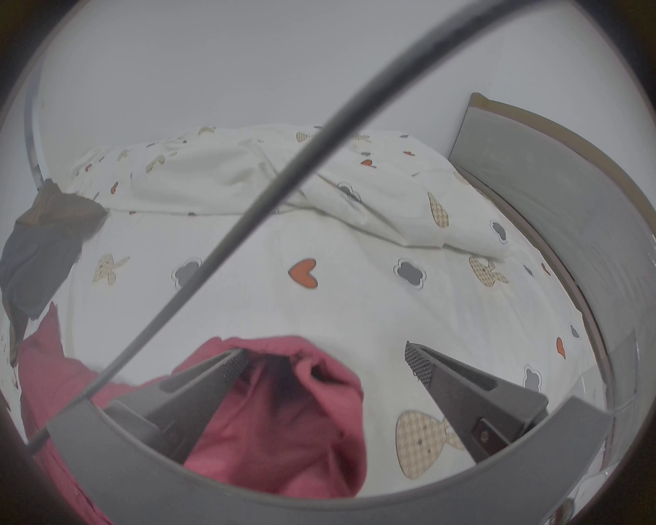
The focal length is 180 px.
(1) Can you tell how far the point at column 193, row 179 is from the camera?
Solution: ~259 millimeters
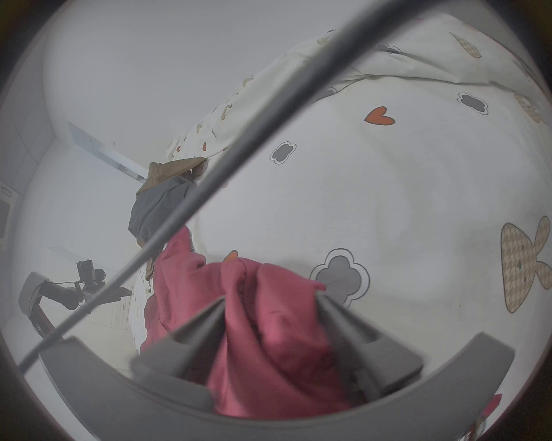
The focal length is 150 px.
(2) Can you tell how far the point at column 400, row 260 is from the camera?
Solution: ~82 millimeters
